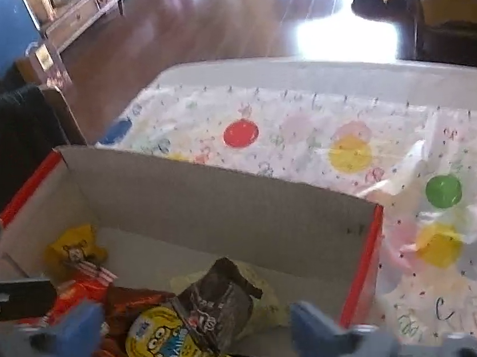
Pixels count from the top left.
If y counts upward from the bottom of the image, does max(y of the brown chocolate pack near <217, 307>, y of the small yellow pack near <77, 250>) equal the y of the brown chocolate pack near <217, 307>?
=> No.
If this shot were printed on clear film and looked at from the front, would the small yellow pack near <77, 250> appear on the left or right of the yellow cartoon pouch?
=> Left.
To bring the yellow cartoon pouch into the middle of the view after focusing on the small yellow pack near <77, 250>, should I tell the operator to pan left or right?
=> Right.
